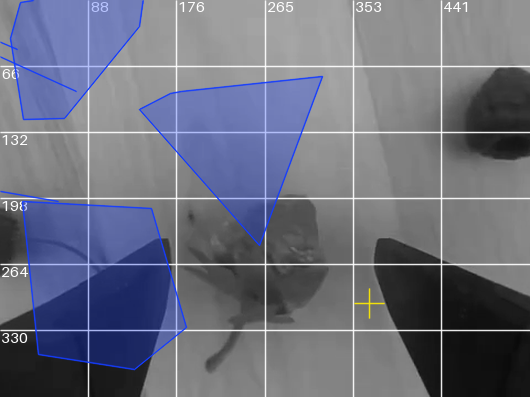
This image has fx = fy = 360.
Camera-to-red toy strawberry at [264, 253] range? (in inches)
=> Somewhere near 3.5 inches.
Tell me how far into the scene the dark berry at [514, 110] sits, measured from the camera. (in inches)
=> Close to 4.0 inches.
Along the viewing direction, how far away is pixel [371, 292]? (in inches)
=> Maybe 4.7 inches.
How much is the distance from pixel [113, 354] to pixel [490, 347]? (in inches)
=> I get 2.8 inches.
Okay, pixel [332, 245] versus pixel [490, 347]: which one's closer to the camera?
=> Pixel [490, 347] is closer to the camera.
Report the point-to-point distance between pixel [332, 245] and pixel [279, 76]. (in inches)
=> Estimated: 2.2 inches.
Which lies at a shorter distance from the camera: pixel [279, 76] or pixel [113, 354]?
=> Pixel [113, 354], by the look of it.
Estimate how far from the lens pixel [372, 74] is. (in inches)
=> About 4.5 inches from the camera.
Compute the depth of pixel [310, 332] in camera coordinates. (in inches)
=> About 4.7 inches.
